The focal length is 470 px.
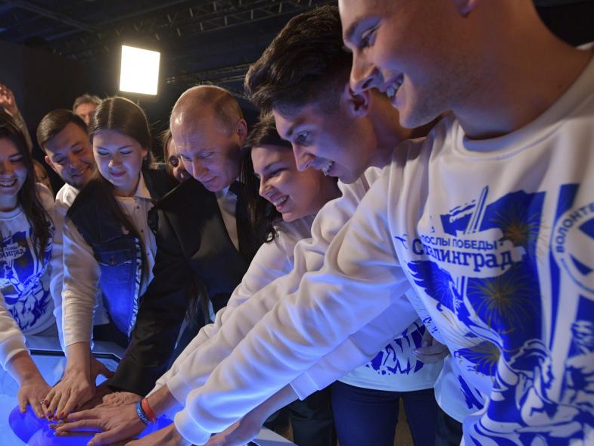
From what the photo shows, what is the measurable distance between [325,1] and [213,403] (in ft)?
19.3

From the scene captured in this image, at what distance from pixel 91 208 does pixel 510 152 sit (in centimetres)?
138

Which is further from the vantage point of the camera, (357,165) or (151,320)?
(151,320)

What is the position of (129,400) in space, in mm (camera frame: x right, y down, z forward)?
(-425, 449, 1177)

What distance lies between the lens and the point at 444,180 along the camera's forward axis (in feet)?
1.99

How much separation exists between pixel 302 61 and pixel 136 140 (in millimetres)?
892

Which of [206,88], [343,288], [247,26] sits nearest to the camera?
[343,288]

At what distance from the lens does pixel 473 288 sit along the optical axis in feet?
1.90

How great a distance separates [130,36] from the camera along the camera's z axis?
7171 mm

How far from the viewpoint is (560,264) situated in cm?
49

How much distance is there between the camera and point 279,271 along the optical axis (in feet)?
3.79

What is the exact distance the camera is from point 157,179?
1.71 metres

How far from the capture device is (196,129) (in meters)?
1.32

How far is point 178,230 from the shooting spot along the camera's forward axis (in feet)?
4.50

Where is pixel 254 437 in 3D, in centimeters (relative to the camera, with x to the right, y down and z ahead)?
(-9, 44, 97)

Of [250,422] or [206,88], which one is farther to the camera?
[206,88]

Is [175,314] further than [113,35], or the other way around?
[113,35]

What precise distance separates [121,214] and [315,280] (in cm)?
96

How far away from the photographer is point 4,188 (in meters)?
1.59

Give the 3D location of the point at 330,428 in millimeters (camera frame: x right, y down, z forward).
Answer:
(95, 589, 1348)

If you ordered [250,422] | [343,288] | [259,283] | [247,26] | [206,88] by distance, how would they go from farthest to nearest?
[247,26] → [206,88] → [259,283] → [250,422] → [343,288]

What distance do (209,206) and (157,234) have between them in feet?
0.66

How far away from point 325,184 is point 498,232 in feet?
2.34
